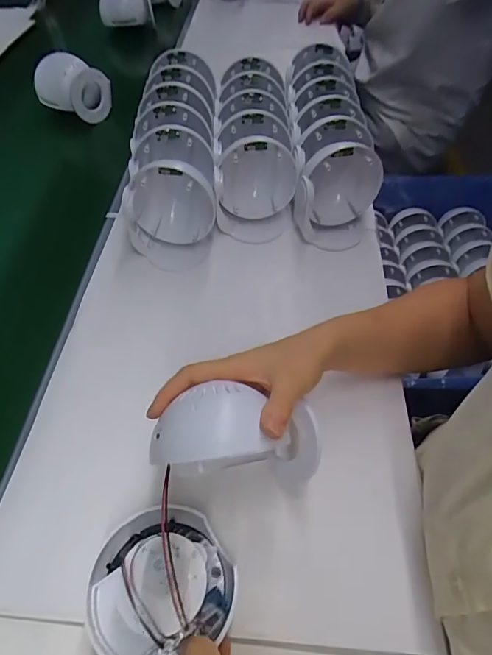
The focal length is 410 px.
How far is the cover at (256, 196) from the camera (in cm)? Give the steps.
Edge pixels: (258, 136), (258, 243)
Real size ≈ 14.1 cm
Apparent size = 243 − 136 = 107 px
Distance = focal length × real size / apparent size = 410 × 14.1 / 107 = 54.0 cm
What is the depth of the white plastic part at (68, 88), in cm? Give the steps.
Edge pixels: (34, 72), (111, 103)
Real size ≈ 14.6 cm
Apparent size = √((111 − 34)² + (103 − 72)²) = 83 px
Distance = focal length × real size / apparent size = 410 × 14.6 / 83 = 72.1 cm
